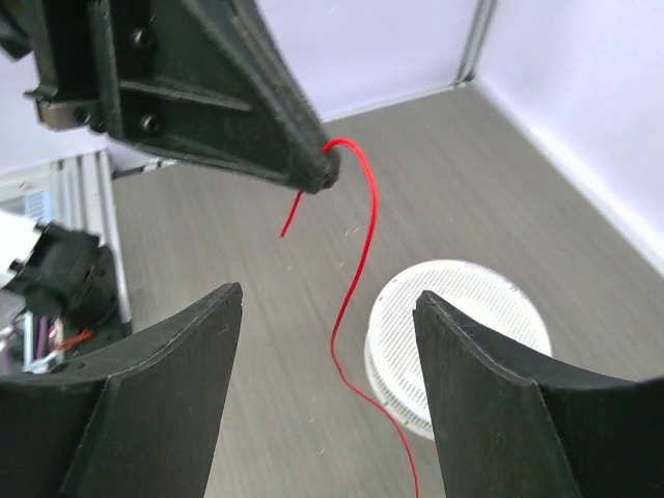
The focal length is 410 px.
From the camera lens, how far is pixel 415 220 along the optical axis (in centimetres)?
62.0

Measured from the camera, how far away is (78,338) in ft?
1.625

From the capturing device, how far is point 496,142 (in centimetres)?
72.0

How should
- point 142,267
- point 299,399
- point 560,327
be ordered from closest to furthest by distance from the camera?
1. point 299,399
2. point 560,327
3. point 142,267

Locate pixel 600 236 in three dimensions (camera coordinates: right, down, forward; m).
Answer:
(0.403, -0.019, 0.608)

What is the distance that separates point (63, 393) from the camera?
52mm

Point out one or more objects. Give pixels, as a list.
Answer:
- hair-thin red wire (366, 248)

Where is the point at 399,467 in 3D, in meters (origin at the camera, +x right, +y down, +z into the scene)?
(0.071, 0.235, 0.433)

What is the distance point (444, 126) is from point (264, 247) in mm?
408

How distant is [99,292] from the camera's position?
0.491 metres

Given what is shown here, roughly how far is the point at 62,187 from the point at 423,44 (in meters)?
0.687

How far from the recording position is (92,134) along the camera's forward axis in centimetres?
66.9

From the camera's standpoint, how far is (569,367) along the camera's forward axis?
7.9cm

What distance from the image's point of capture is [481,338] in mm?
96

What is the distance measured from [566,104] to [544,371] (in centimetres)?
73.9

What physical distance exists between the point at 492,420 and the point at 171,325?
7.8 centimetres

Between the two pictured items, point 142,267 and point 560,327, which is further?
point 142,267

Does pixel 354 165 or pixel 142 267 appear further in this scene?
pixel 354 165
